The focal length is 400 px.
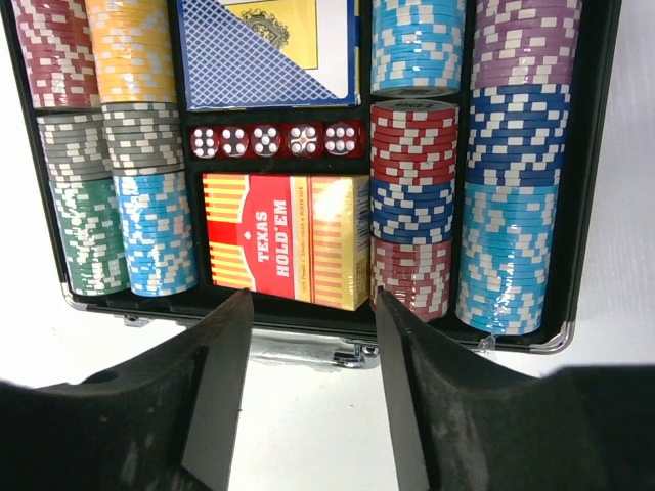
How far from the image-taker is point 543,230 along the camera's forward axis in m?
0.171

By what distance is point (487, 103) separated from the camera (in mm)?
165

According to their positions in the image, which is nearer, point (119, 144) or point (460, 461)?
point (460, 461)

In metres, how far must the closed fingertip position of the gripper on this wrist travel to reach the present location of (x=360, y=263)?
0.059

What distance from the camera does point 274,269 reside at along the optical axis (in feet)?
0.727

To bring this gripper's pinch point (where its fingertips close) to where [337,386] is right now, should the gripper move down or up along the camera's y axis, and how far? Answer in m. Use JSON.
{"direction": "down", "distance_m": 0.073}

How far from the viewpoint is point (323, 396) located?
0.272 meters

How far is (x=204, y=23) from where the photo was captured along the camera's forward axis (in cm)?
19.7

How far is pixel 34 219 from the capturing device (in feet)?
0.957

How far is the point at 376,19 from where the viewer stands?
6.73 inches

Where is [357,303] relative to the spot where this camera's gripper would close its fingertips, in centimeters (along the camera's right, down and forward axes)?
(2.0, 0.9, 5.6)

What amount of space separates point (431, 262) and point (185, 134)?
0.480 ft

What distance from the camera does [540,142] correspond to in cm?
16.0

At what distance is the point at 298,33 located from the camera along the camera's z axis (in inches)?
7.40

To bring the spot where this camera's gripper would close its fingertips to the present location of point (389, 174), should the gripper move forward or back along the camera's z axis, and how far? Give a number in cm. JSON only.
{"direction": "forward", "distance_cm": 3.0}

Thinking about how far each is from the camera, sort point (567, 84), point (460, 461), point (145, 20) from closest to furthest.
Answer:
point (460, 461) < point (567, 84) < point (145, 20)

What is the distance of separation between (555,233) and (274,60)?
155 millimetres

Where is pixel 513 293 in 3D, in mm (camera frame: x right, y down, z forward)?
(81, 20, 178)

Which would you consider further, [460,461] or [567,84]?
[567,84]

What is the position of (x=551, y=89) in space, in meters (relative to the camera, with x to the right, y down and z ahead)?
(0.086, -0.061, 0.154)

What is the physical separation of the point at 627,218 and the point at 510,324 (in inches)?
3.45

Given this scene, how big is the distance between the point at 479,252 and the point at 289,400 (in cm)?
17.3

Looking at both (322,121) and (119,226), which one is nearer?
(322,121)

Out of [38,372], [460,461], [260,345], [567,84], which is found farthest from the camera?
[38,372]

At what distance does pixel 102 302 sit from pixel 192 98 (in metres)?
0.141

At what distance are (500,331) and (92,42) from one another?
0.796 ft

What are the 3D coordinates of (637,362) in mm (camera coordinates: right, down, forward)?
(168, 63, 218)
